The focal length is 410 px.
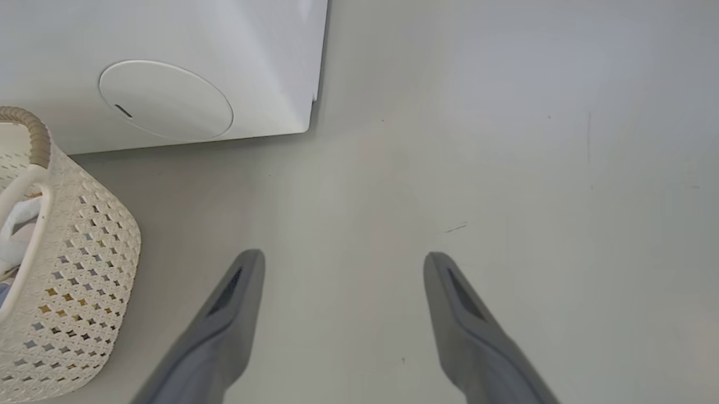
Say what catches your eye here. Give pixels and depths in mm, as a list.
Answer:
- washing machine (134,8): 236 mm
- round white cover (165,99): 319 mm

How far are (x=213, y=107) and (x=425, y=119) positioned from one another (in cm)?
18.5

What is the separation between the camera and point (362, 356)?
0.292 meters

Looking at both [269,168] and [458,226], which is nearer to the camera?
[458,226]

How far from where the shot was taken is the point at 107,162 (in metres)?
0.421

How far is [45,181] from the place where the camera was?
0.248 metres

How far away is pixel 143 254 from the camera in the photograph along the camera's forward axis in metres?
0.365

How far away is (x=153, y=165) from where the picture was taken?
0.407 meters

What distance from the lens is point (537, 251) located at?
0.300m

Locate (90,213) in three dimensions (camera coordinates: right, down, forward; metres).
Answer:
(-0.206, 0.009, 0.294)

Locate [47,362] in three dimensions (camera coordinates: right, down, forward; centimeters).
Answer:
(-21.7, 11.2, 26.1)

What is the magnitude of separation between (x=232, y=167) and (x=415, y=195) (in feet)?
0.583

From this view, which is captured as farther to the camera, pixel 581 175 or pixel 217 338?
pixel 581 175

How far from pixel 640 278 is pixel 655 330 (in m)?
0.034

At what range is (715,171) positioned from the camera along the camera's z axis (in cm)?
30.0

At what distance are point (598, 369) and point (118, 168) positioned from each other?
46.0 cm

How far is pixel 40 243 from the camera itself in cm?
24.7

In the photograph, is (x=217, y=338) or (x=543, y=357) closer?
(x=217, y=338)
